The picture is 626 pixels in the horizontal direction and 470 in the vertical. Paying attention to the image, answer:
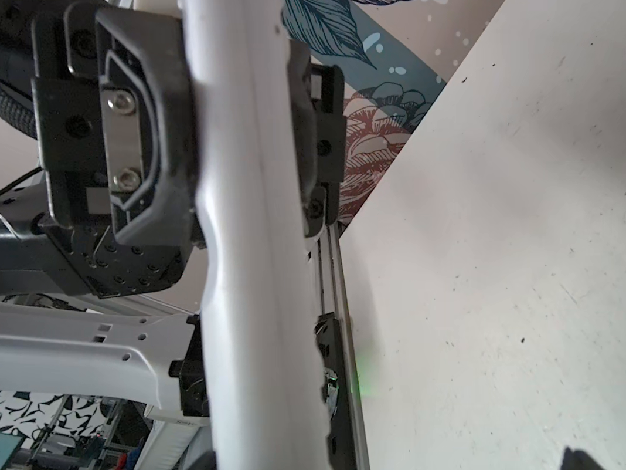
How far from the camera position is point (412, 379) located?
318 mm

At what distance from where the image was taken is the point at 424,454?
0.891 feet

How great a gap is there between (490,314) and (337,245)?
1.177 ft

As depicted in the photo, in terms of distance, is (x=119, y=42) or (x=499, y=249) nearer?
(x=119, y=42)

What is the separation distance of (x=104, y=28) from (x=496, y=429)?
0.845 feet

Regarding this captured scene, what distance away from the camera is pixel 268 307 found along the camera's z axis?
74mm

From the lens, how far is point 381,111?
590mm

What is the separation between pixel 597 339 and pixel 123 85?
235mm

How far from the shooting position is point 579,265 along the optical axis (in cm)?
21.5

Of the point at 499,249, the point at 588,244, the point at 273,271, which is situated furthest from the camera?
the point at 499,249

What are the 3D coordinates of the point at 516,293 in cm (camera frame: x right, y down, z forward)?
(14.2, 3.9, 25.3)

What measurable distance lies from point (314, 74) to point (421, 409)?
240 millimetres

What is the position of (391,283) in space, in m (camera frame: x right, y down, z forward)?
(0.085, 0.049, 0.415)

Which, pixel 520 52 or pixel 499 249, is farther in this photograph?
pixel 520 52

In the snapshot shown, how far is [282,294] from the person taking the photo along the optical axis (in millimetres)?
75

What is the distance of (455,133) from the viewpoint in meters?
0.425

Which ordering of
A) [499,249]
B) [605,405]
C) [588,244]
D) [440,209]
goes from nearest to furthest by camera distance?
[605,405]
[588,244]
[499,249]
[440,209]

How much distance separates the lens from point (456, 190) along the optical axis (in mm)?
374

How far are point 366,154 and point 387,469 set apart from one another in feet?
1.423

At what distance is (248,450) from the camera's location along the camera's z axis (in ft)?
0.246

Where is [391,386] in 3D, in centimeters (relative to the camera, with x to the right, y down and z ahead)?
(7.0, 12.6, 34.1)

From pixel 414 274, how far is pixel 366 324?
82 millimetres

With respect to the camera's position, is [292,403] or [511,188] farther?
[511,188]
